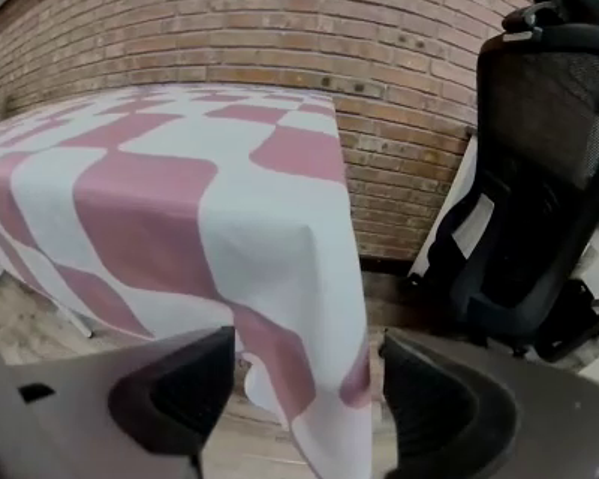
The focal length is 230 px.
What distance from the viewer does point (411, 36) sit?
1.686 feet

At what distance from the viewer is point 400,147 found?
74.8cm

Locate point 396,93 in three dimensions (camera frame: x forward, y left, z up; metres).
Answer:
(0.636, -0.326, 0.486)

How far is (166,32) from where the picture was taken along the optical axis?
21.81 inches

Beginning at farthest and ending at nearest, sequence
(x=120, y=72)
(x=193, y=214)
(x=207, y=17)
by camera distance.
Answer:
(x=120, y=72) > (x=207, y=17) > (x=193, y=214)

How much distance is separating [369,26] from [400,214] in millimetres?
723

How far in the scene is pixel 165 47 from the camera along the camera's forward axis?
58.8cm

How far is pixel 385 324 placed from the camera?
920 mm

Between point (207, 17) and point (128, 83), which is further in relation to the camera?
point (128, 83)

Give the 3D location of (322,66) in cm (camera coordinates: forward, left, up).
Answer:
(61.4, -7.4, 55.9)

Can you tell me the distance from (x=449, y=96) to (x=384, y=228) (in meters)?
0.59

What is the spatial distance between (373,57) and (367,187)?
0.47 meters

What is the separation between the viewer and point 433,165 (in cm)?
77.1

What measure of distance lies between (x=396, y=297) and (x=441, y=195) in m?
0.51

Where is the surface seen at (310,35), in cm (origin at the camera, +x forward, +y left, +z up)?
(55.4, -3.4, 64.1)

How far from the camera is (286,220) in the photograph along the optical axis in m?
0.07

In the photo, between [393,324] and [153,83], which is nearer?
[153,83]

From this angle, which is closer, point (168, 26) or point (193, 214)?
point (193, 214)

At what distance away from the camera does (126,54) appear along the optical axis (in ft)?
1.96

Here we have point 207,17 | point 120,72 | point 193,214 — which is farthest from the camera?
point 120,72

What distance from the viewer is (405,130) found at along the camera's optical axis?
0.71m

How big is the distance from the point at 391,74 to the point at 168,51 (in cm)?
79.7

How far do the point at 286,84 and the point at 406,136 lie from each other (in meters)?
0.46
